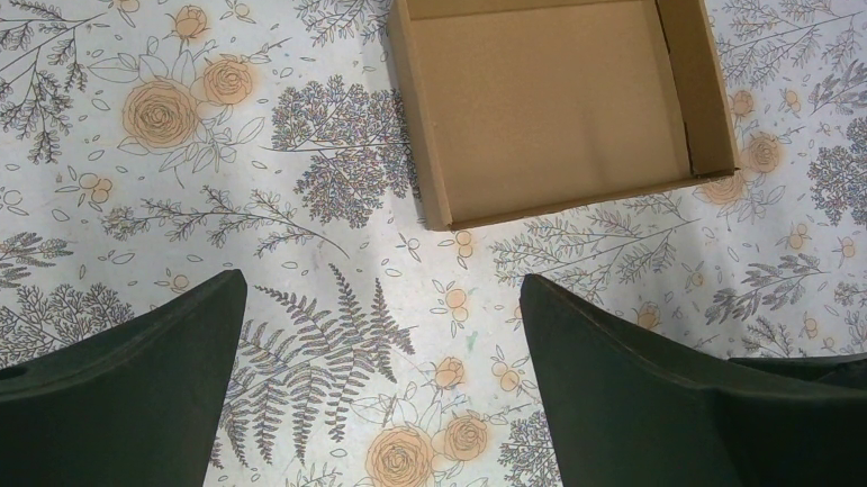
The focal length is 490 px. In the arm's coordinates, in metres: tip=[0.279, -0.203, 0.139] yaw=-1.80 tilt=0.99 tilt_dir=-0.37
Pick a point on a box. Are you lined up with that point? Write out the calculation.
Box: at (560, 81)
Going straight down, the gripper lands at: (339, 278)
Error right in the image ≈ 0.142 m
Error up in the image ≈ 0.129 m
Image right, in the arm's axes = (cos(yaw), sin(yaw)) = (cos(-1.80), sin(-1.80)) = (-0.227, -0.974)
Image up, in the arm's axes = (-sin(yaw), cos(yaw)) = (0.974, -0.227)
Move = error right × image right + error up × image up = 0.142 × (-0.227, -0.974) + 0.129 × (0.974, -0.227) = (0.093, -0.168) m
Goal = tip + move = (0.279, -0.203) + (0.093, -0.168) = (0.372, -0.371) m
Distance to move = √(0.093² + (-0.168)²) = 0.192 m
Lined up (within 0.02 m)? 0.192 ≥ 0.02, so no
